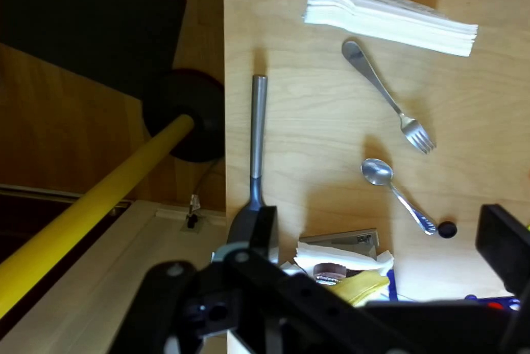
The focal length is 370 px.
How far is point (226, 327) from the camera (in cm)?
11.6
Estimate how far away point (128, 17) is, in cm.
126.0
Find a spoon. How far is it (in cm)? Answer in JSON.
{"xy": [376, 170], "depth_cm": 58.5}
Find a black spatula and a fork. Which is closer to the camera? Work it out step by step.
Black spatula: at (242, 225), depth ≈ 65.5 cm
Fork: at (412, 129), depth ≈ 55.4 cm
Compare the depths: 55.4 < 65.5
Closer to the camera: fork
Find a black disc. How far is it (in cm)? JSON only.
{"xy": [186, 92], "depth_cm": 132.0}
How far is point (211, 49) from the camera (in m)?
1.283
